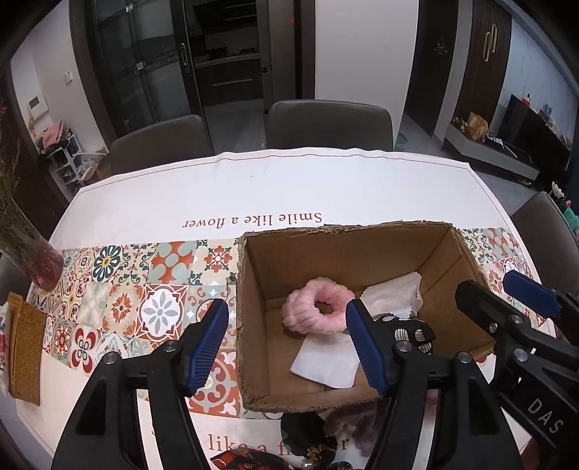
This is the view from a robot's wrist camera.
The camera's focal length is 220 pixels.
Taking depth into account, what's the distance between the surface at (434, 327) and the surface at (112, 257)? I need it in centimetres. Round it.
Just about 60 centimetres.
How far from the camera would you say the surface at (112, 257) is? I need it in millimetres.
It's 378 millimetres away.
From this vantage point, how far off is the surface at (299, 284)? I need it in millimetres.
Somewhere near 279 millimetres.
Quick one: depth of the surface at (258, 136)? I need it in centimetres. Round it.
Somewhere near 205 centimetres.
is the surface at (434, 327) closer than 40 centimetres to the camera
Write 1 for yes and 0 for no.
1
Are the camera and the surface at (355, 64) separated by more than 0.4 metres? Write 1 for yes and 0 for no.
1
